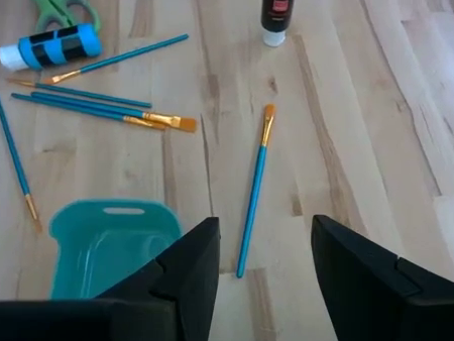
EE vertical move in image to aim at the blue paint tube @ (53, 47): up
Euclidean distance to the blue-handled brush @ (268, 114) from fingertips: 26.3 centimetres
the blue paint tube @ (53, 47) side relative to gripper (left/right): left
